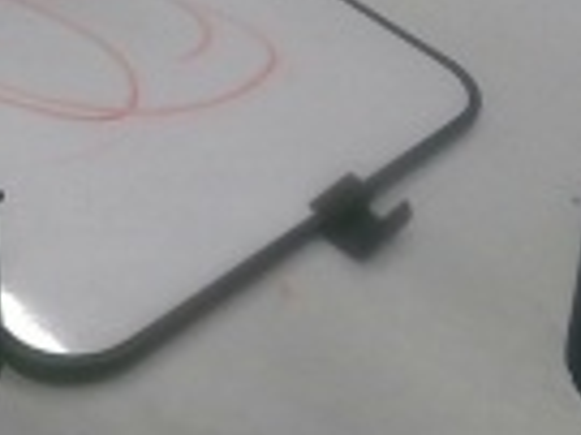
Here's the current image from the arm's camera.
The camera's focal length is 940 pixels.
what is distance of the surface at (45, 351) to the camera
[centimetres]
Answer:
17.4 cm
what is distance of the surface at (574, 71) to the camera
[centimetres]
Answer:
29.5 cm
what is distance of the surface at (75, 19) to the camera
[centimetres]
Answer:
25.0 cm
